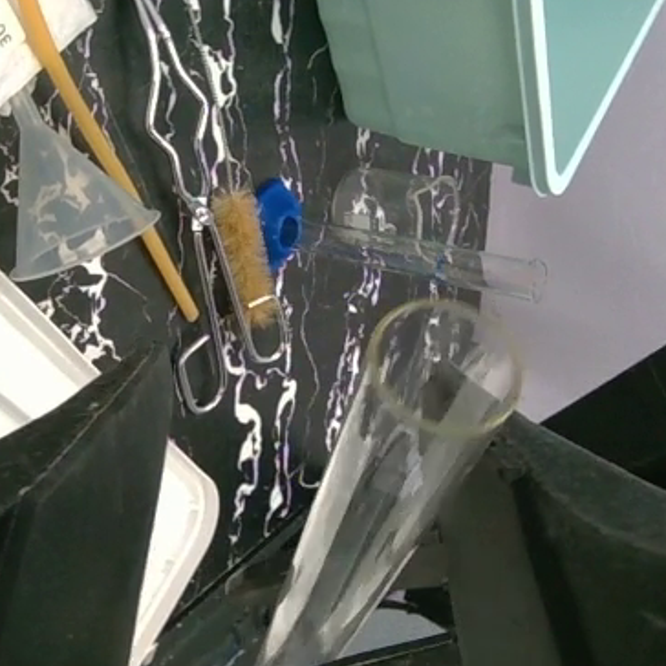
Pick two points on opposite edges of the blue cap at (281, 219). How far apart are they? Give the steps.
Real span ≈ 4.8 cm
Edges: (274, 180), (289, 259)
Span in the image = √((289 − 274)² + (259 − 180)²) = 80 px
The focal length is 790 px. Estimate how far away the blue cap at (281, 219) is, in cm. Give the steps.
Distance from the camera = focal length × real span / span in the image = 790 × 4.8 / 80 = 47.4 cm
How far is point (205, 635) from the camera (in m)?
0.497
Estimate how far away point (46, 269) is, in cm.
33.6
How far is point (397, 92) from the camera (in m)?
0.468
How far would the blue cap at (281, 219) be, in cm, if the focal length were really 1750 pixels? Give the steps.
Distance from the camera = focal length × real span / span in the image = 1750 × 4.8 / 80 = 105.0 cm
